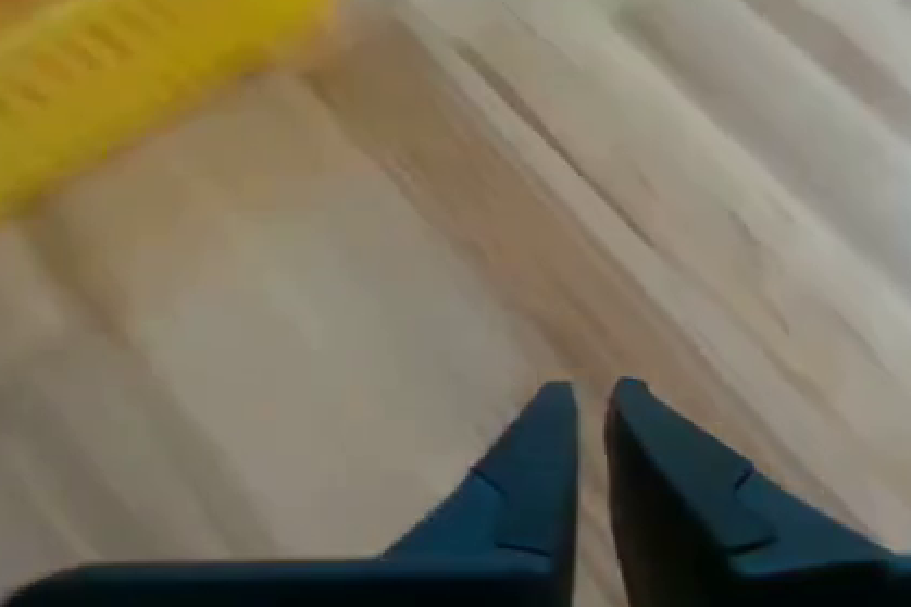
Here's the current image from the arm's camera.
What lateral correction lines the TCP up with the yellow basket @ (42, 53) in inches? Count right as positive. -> -4.6
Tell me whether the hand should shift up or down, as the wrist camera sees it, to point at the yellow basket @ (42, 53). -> up
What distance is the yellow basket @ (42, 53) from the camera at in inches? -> 6.0
